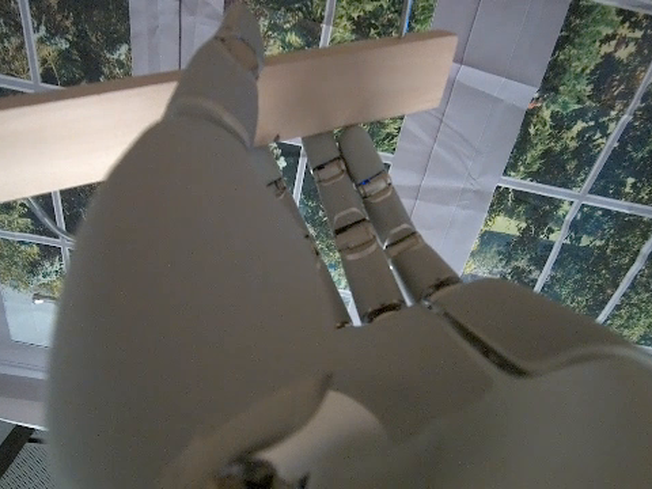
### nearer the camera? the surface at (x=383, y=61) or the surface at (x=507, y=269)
The surface at (x=383, y=61) is closest.

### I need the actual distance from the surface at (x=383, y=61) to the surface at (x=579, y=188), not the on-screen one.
About 47.6 centimeters, straight-line.

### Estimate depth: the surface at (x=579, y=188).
Roughly 48.0 centimeters.

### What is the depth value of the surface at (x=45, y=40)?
Maybe 30.9 centimeters.

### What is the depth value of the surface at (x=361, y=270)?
Looks like 11.4 centimeters.

